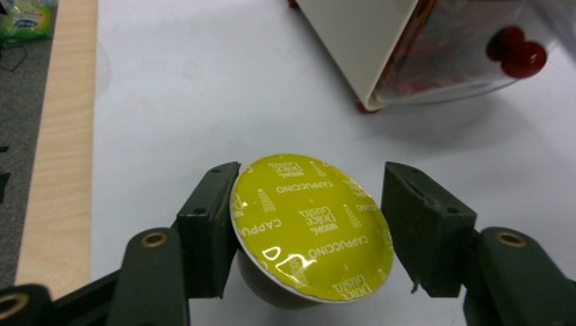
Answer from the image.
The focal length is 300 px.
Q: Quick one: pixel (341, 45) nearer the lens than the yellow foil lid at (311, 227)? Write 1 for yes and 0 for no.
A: 0
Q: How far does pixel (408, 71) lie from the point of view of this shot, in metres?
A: 0.148
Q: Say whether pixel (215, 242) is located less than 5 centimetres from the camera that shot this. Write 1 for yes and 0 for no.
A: 0
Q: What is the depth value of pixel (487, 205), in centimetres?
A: 16.2
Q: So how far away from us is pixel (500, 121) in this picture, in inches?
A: 7.9
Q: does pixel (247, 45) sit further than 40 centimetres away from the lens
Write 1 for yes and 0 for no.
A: 0
